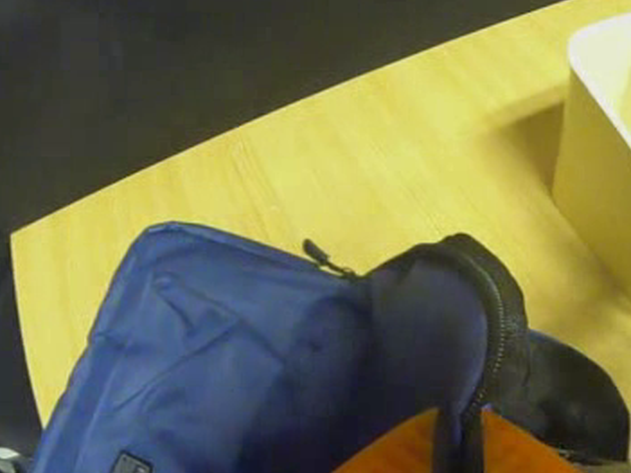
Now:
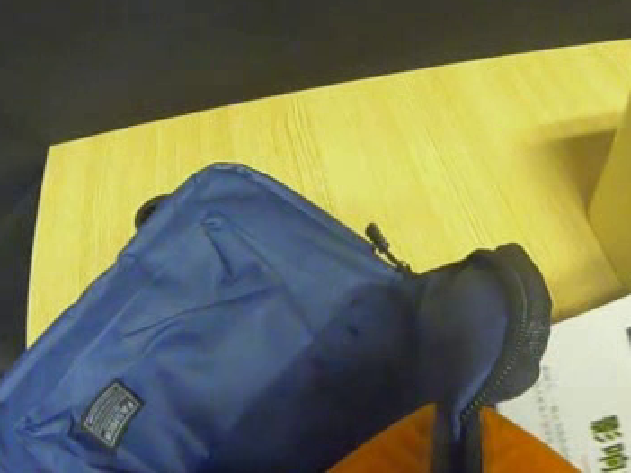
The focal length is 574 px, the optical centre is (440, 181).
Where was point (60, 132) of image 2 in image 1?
[15, 220]
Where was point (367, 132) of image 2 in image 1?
[315, 154]
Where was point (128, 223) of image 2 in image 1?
[101, 295]
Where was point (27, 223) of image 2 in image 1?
[11, 315]
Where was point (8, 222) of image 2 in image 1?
out of view
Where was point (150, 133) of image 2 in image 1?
[102, 202]
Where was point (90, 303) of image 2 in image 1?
[79, 386]
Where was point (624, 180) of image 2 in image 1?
[581, 158]
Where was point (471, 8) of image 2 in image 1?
[390, 9]
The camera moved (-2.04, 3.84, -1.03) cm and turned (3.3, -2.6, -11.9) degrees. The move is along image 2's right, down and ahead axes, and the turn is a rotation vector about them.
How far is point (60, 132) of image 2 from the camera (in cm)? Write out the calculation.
Match in image 1: (15, 220)
Lens distortion: too large to triangulate
Depth ~ 53.6 cm
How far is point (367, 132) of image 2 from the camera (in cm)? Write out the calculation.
Match in image 1: (315, 154)
Lens distortion: too large to triangulate
Depth ~ 60.5 cm
